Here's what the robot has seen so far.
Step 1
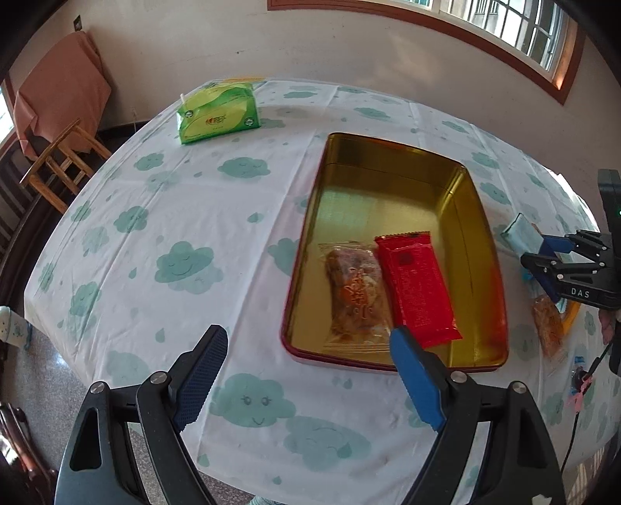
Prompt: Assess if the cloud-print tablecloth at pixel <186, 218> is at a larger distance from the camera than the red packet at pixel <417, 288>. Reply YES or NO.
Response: YES

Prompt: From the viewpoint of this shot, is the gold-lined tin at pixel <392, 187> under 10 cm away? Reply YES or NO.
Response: NO

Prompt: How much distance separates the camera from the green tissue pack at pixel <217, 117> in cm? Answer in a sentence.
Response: The green tissue pack at pixel <217, 117> sits about 29.3 cm away.

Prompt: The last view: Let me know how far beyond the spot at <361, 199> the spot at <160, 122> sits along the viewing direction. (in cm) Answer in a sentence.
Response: That's about 11.9 cm.

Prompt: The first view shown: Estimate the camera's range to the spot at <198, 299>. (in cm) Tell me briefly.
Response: About 19.8 cm.

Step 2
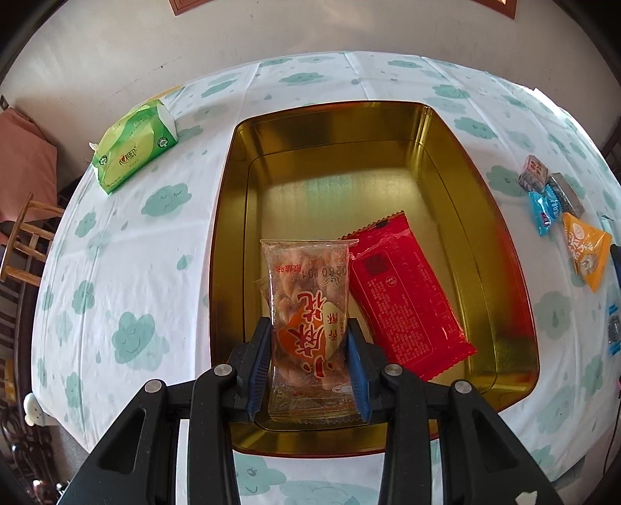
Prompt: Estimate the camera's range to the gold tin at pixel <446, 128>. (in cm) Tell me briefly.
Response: Depth: 14.4 cm.

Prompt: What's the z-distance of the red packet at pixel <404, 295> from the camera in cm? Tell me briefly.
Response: About 13.8 cm from the camera.

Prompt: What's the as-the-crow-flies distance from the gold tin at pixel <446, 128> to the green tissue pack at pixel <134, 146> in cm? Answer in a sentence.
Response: My estimate is 35.0 cm.

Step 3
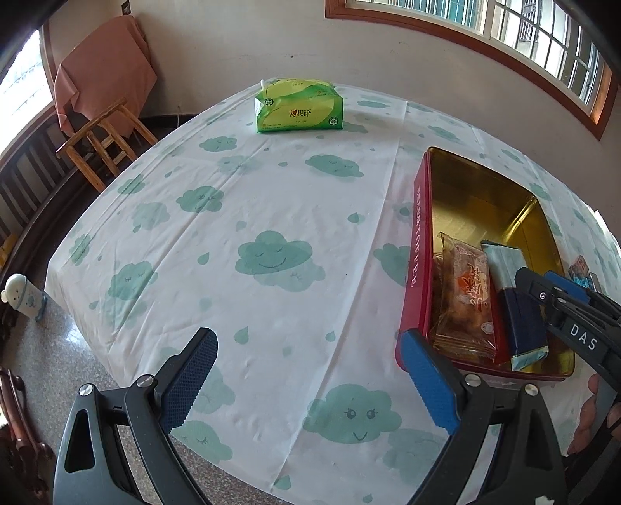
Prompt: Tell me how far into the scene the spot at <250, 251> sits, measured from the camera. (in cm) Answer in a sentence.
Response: The camera is 20.9 cm from the spot at <250, 251>.

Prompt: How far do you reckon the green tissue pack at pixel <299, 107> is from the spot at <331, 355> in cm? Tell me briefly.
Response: Best guess: 32.4 cm.

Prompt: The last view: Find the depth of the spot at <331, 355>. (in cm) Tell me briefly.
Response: 16.2 cm or so.

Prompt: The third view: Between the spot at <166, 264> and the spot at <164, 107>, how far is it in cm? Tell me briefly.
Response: roughly 221.3 cm

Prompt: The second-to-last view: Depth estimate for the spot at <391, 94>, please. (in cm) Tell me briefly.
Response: Somewhere near 24.8 cm.

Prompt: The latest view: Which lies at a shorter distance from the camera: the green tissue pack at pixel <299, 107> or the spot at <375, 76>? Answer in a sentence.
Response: The green tissue pack at pixel <299, 107> is closest.

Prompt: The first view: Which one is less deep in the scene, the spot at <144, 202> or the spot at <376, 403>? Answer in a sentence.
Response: The spot at <376, 403> is closer to the camera.

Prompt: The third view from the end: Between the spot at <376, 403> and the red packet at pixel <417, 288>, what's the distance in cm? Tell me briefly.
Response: Roughly 10.2 cm in a straight line.

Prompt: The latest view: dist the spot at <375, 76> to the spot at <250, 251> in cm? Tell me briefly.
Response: Around 117.8 cm.

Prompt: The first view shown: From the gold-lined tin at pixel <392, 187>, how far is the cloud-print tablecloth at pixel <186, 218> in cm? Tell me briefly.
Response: Roughly 24.5 cm in a straight line.

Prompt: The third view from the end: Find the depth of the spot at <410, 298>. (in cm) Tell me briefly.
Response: Approximately 18.6 cm.

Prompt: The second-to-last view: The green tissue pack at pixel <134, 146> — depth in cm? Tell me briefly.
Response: 22.3 cm or so.

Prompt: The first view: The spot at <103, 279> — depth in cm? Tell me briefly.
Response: About 20.2 cm.

